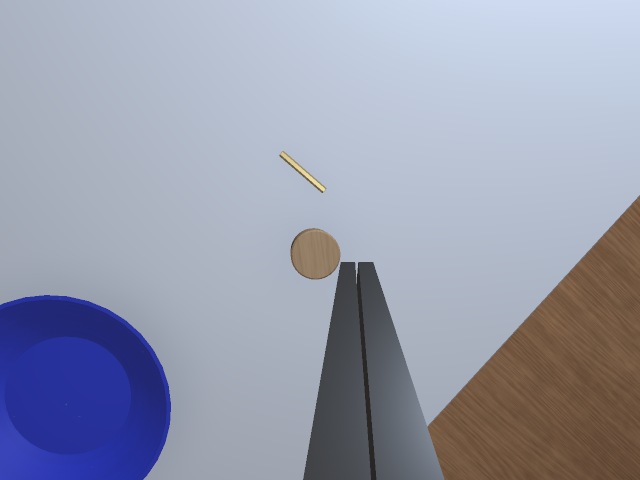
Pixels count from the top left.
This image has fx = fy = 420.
What is the direct line distance between the plate at pixel [77, 393] and the surface at [171, 225]?
1. 14.2 cm
2. 3.1 cm
3. 6.6 cm
Answer: 1
How far is the plate at pixel [77, 393] from where the picture was taken?
1. 52.9 cm
2. 151.7 cm
3. 89.6 cm
4. 31.2 cm
Answer: 4
How far away from the viewer does the surface at [54, 121] sit?
1. 30.2 cm
2. 17.5 cm
3. 52.0 cm
4. 10.2 cm
Answer: 1
For this image, determine the depth of the cylinder at pixel [315, 254].
1. 4.9 cm
2. 8.9 cm
3. 16.0 cm
4. 29.0 cm
Answer: 4
